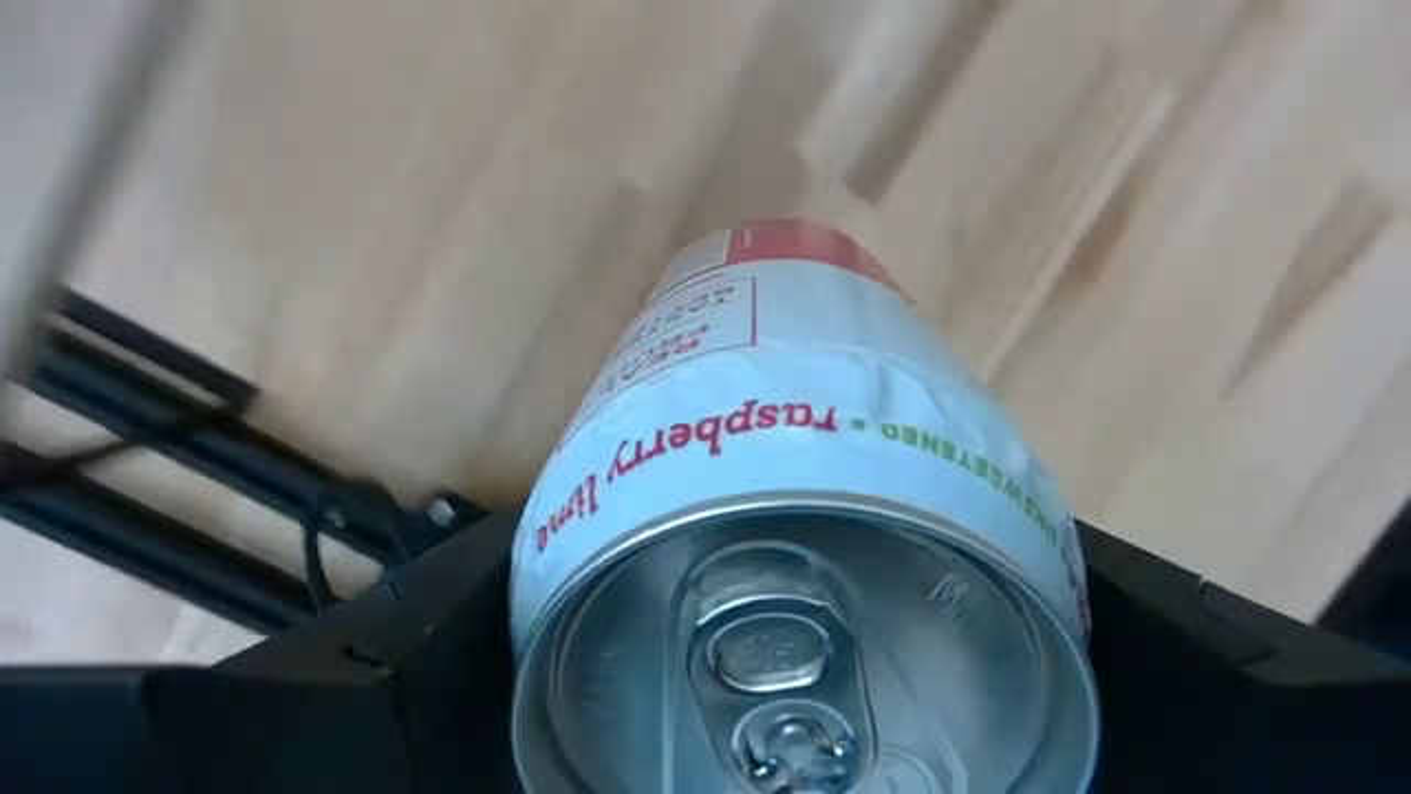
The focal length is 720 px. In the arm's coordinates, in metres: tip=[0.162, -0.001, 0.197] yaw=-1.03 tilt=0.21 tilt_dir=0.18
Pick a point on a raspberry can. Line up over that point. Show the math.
Raspberry can: at (805, 576)
Where the gripper would land: (776, 527)
Offset right in the picture: about -0.003 m
Offset up in the picture: about 0.007 m (measured in the arm's xy plane; from this camera angle, the point appears below the landing spot)
Picture right, in the arm's axes = (cos(yaw), sin(yaw)) = (cos(-1.03), sin(-1.03)) = (0.515, -0.857)
Picture up, in the arm's axes = (-sin(yaw), cos(yaw)) = (0.857, 0.515)
Move = offset right * picture right + offset up * picture up = -0.003 * (0.515, -0.857) + 0.007 * (0.857, 0.515) = (0.004, 0.006) m
Target = tip + move = (0.162, -0.001) + (0.004, 0.006) = (0.166, 0.005) m
Distance to move = sqrt(0.004^2 + 0.006^2) = 0.007 m
Lined up already (within 0.02 m)? 0.007 < 0.02, so yes
